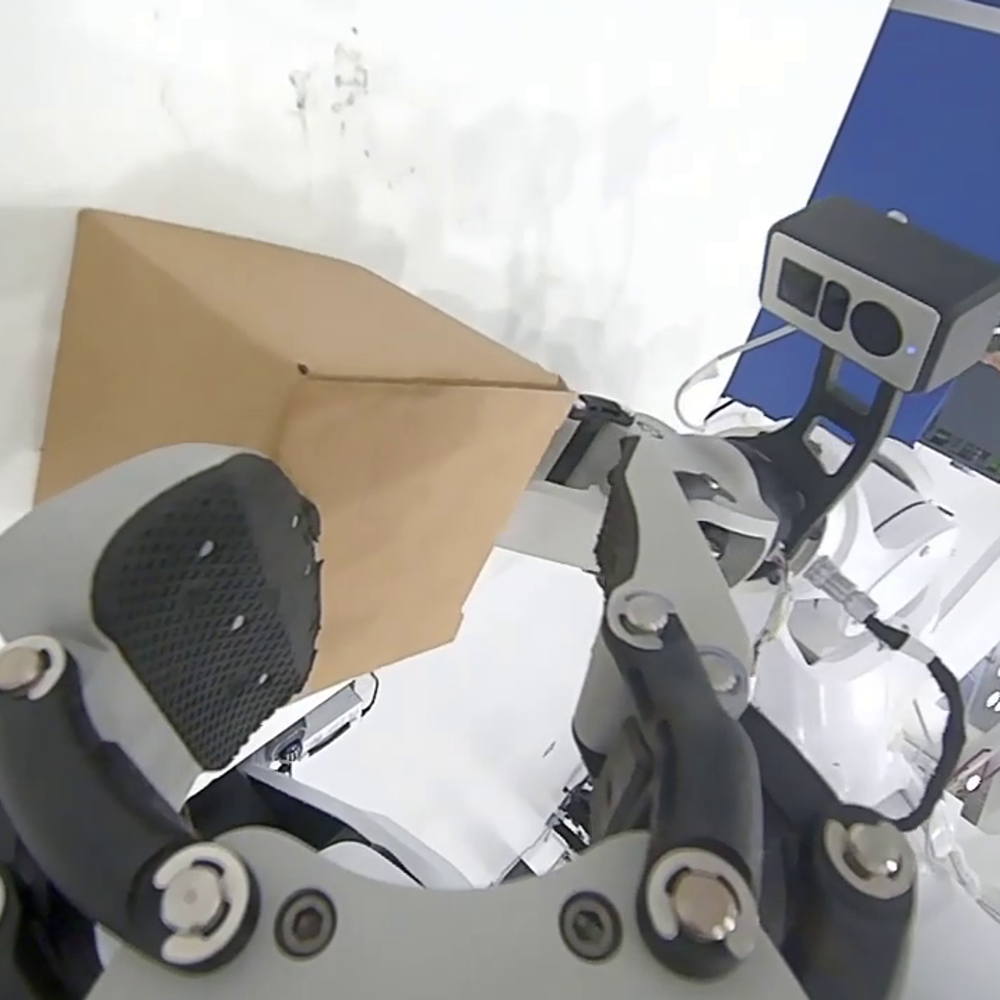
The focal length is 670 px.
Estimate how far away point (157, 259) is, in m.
0.130
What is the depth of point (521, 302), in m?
0.279
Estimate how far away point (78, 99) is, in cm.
12.8
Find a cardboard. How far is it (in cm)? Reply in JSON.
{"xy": [418, 429], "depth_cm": 12.8}
